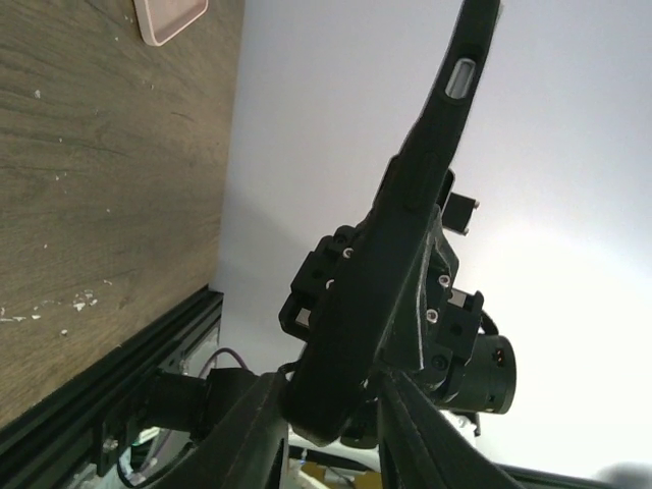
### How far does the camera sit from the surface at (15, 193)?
25.2 centimeters

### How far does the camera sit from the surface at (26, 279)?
27.2 centimeters

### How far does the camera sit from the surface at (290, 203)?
74.9 centimeters

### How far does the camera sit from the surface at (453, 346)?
21.1 centimeters

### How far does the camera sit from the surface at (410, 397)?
7.4 centimeters

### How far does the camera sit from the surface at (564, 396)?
77.5 centimeters

